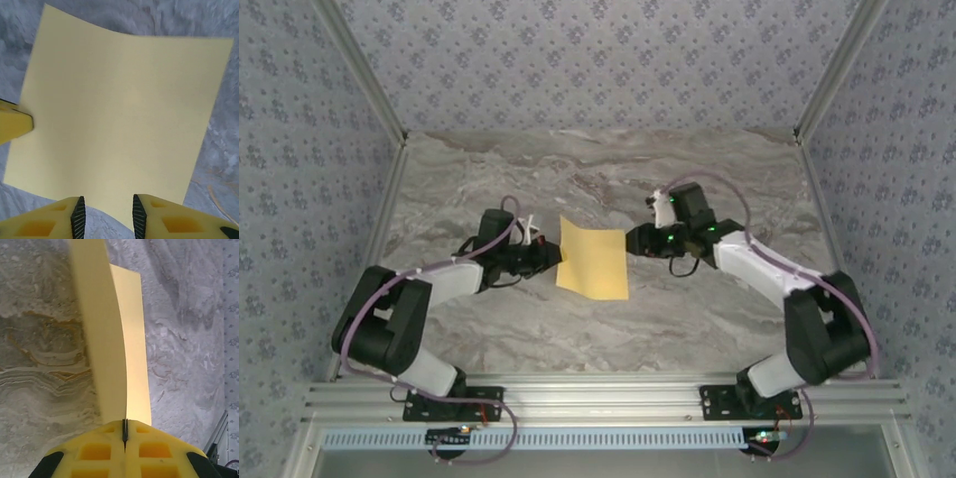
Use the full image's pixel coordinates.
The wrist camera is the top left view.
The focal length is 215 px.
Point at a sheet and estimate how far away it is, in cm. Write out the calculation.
Position in the image: (122, 113)
Edge pixels: (22, 89), (202, 140)
Size in the image = sqrt((202 - 22)**2 + (140 - 89)**2) = 187 px
Physical size ~ 18.4 cm
Depth = focal length * physical size / size in the image = 215 * 18.4 / 187 = 21.2 cm
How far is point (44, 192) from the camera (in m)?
0.24
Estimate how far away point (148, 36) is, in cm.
21.3
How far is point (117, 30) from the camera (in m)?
0.24
